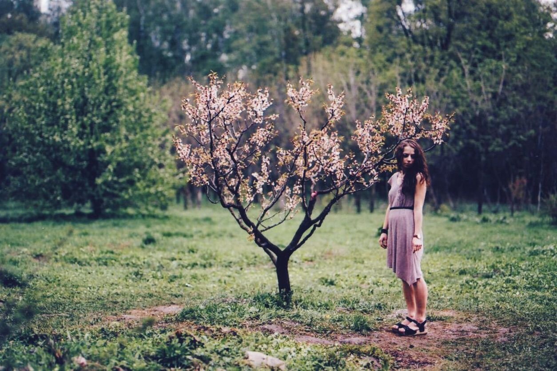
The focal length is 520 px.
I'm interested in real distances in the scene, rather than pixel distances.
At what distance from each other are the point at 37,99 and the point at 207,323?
21040mm

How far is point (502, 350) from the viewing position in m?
6.10

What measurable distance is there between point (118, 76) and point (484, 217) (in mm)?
17544

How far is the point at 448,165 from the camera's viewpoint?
29.1 meters

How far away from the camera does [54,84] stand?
2412 centimetres

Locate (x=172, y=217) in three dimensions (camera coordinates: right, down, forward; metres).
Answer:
(-5.18, 1.55, 25.56)

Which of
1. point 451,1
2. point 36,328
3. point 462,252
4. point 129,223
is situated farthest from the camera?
point 451,1

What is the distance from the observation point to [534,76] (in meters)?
25.9

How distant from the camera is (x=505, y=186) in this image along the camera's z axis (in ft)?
86.0

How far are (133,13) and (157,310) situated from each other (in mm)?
55098

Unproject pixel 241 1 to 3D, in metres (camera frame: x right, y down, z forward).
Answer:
(-4.11, -20.37, 58.19)

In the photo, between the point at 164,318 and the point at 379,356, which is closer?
the point at 379,356

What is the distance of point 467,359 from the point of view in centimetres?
595

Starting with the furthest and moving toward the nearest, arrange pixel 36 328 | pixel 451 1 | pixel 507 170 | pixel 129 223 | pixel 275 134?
pixel 451 1
pixel 507 170
pixel 129 223
pixel 275 134
pixel 36 328

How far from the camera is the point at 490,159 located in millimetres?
27359

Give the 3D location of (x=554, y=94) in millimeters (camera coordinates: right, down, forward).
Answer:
(12535, -4152, 23859)

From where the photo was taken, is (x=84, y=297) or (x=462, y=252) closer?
(x=84, y=297)

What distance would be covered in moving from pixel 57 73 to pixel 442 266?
19.8 meters

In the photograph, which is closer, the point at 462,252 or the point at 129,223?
the point at 462,252

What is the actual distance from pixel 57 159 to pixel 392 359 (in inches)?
867

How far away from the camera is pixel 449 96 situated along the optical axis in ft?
98.3

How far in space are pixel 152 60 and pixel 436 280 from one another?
168ft

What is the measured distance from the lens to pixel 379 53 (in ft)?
122
